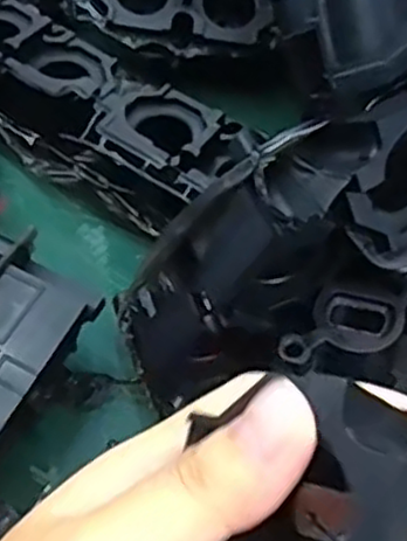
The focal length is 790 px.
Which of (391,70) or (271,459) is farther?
(391,70)

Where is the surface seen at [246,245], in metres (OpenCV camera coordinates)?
(0.014, -0.008, 0.270)

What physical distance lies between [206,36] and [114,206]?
105 mm

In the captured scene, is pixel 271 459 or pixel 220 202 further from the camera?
pixel 220 202

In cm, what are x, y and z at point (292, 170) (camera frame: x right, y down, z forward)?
(3.1, -3.5, 27.9)

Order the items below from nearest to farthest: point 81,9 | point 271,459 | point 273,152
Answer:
point 271,459 < point 273,152 < point 81,9

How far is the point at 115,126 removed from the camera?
13.72 inches

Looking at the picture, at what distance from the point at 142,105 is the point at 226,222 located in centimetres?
11.5

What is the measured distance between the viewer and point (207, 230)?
29.2 centimetres

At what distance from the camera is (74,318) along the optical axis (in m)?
0.29

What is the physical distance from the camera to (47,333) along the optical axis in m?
0.29

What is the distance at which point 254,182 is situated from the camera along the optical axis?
280 millimetres

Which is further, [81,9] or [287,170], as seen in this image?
[81,9]

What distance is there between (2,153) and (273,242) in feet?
0.66

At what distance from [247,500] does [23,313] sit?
167 millimetres

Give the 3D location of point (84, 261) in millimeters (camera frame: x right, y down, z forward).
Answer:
(-65, -5, 425)

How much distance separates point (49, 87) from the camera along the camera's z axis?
35.4 centimetres

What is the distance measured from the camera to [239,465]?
0.15m

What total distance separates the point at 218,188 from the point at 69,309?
0.234 ft

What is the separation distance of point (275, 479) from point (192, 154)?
21.3 cm

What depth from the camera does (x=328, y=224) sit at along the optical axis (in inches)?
10.62

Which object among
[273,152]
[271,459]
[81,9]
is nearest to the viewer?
[271,459]

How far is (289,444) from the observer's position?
0.486 feet
